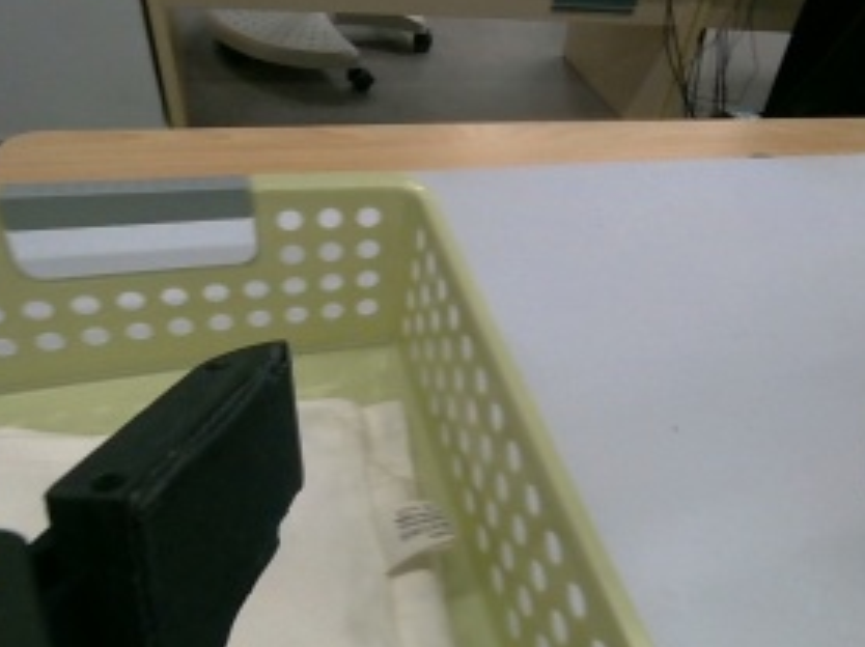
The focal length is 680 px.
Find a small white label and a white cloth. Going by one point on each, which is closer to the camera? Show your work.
Small white label: pixel (421, 533), depth ≈ 21.7 cm
White cloth: pixel (340, 639), depth ≈ 19.4 cm
Depths: 19.4 < 21.7
Closer to the camera: white cloth
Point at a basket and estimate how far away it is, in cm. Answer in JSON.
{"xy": [10, 337], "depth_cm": 24.7}
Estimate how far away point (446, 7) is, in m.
1.370
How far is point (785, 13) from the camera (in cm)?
161.1
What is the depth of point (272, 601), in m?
0.200
